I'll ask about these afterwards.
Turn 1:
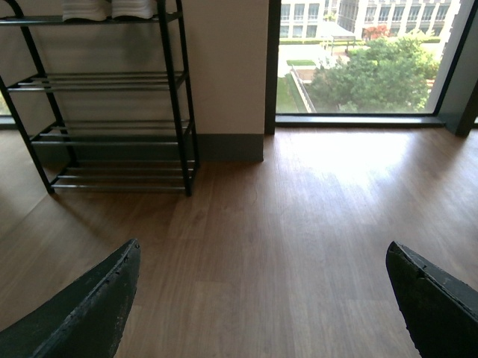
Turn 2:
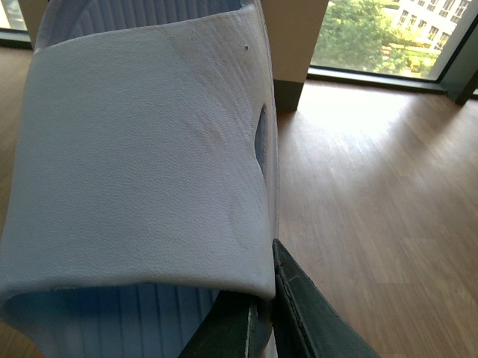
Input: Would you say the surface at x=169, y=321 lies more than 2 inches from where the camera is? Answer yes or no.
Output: yes
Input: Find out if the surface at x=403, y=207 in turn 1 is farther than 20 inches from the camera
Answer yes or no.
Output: yes
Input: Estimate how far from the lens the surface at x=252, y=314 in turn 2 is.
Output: approximately 2.5 inches
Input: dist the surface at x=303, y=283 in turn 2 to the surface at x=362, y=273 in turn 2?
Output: approximately 24.5 inches
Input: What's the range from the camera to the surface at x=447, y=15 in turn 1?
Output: approximately 50.7 inches
